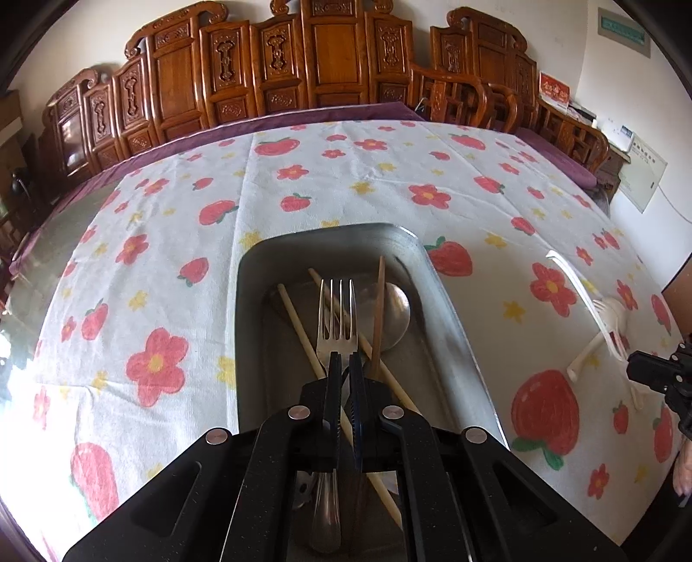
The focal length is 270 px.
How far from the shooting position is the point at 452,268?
0.762ft

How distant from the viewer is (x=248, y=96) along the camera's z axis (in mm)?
832

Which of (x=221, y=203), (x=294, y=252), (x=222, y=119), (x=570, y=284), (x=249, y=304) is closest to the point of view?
(x=249, y=304)

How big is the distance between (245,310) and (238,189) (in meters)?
0.231

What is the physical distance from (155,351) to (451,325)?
22.6 centimetres

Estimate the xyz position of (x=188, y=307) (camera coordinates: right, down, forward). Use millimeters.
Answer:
(-138, 12, 206)

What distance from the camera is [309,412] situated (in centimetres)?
7.8

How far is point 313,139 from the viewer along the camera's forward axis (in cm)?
41.1

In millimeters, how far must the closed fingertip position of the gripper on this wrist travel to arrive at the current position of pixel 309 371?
54

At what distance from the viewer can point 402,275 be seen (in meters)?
0.205

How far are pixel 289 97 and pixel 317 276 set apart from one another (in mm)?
1079

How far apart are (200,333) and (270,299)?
0.066m

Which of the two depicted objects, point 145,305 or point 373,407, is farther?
point 145,305

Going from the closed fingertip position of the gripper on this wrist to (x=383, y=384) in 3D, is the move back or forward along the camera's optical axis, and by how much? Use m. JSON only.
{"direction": "back", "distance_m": 0.036}

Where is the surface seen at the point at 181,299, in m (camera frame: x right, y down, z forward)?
(-0.150, 0.005, 0.211)

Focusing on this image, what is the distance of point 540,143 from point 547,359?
1.200 metres

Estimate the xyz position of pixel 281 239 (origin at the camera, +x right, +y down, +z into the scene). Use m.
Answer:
(-0.044, -0.038, 0.177)

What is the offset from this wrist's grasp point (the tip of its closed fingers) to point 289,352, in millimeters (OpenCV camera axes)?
(-40, 6, 53)

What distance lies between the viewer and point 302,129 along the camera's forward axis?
17.63 inches

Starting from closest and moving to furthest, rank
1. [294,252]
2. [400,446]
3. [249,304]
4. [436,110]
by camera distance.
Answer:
[400,446] < [249,304] < [294,252] < [436,110]

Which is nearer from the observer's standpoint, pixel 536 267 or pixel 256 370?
pixel 256 370

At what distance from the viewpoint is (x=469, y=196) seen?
0.308 meters

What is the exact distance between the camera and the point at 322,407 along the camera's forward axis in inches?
3.25

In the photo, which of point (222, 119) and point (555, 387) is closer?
point (555, 387)

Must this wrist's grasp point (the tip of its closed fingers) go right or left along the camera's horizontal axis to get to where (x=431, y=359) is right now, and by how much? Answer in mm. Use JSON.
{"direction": "right", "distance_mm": 62}

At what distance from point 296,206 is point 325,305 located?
153 millimetres

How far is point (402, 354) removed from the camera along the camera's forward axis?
7.19 inches
